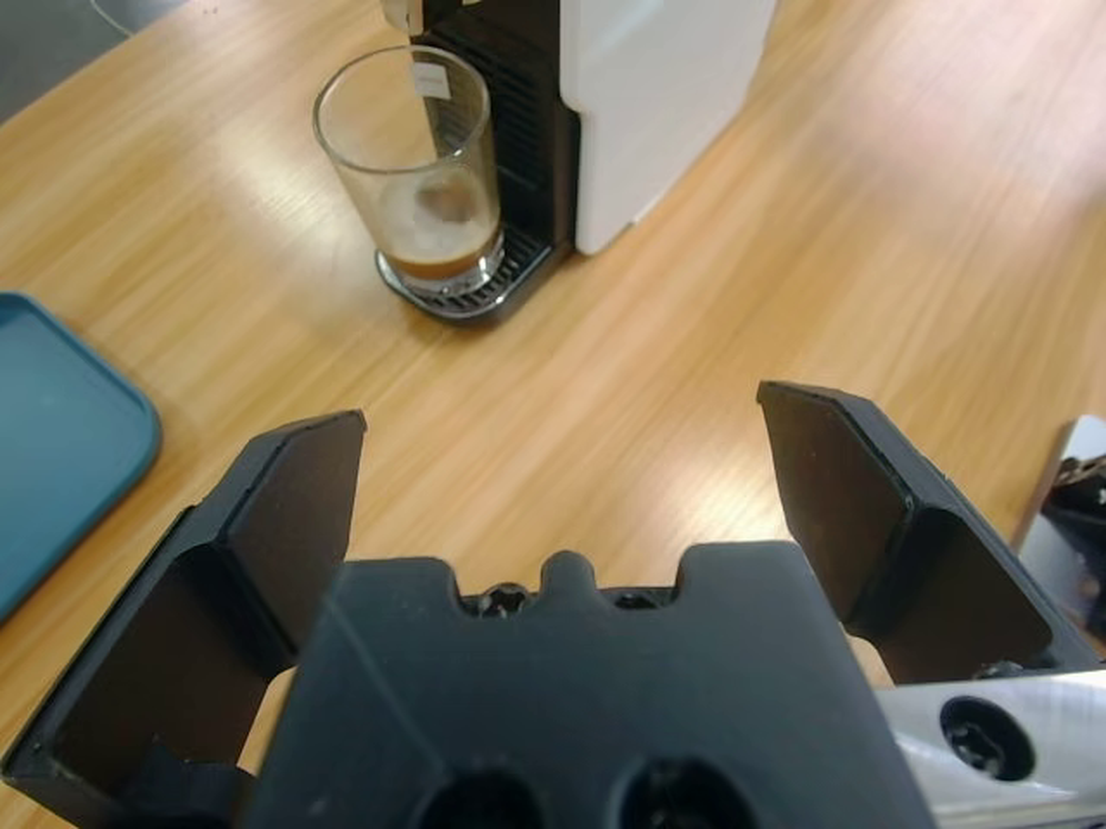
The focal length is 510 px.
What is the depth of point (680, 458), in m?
0.268
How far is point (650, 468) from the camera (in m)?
0.266
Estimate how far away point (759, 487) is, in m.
0.263
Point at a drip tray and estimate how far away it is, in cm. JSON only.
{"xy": [527, 258], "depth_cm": 27.9}
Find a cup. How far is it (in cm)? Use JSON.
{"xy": [405, 113], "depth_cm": 23.8}
